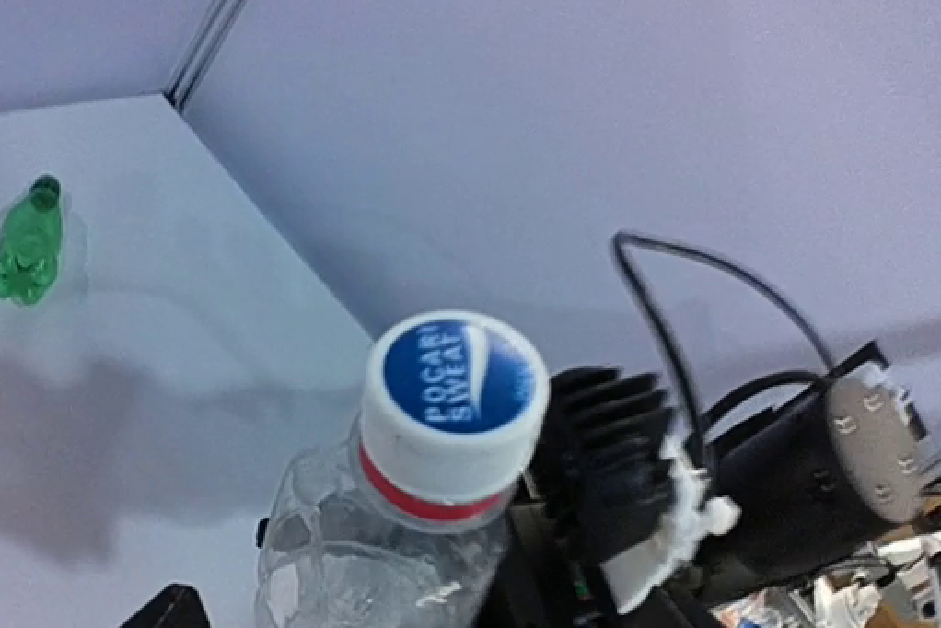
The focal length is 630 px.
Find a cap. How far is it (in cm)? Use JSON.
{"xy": [455, 385], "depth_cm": 9.6}
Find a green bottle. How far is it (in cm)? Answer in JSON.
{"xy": [23, 266], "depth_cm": 44.2}
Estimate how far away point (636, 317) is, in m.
0.670
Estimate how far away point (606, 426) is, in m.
0.128
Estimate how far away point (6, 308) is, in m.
0.463
